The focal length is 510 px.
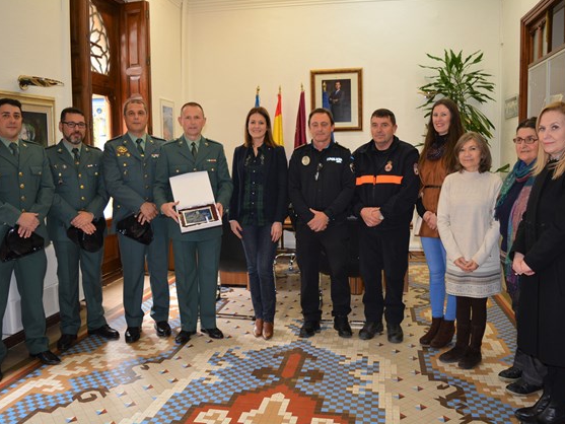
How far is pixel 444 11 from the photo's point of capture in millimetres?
6149

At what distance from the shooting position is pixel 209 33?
6.74 metres

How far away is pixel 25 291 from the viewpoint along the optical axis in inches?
124

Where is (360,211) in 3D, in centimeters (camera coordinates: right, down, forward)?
(51, 0, 333)

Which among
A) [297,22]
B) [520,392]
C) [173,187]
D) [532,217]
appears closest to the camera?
[532,217]

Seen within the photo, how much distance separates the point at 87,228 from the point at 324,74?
4074 millimetres

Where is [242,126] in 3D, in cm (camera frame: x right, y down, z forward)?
(-53, -114, 679)

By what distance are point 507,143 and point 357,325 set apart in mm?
3232

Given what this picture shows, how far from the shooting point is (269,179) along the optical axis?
3.42m

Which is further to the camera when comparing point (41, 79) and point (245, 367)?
point (41, 79)

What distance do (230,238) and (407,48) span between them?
3.42 m

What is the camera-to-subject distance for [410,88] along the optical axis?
629 centimetres

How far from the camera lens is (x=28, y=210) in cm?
306

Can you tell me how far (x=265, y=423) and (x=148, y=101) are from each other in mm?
4115

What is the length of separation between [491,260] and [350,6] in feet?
14.6

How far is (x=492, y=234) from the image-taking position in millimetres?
2873

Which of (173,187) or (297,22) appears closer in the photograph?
(173,187)

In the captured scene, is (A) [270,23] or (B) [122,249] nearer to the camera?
(B) [122,249]

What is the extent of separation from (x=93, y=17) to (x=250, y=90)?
2184mm

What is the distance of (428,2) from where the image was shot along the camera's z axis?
20.2 ft

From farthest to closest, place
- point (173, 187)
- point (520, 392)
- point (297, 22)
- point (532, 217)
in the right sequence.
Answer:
point (297, 22) > point (173, 187) > point (520, 392) > point (532, 217)

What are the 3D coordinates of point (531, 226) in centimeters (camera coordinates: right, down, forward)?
(111, 7, 226)

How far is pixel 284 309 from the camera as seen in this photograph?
423 centimetres
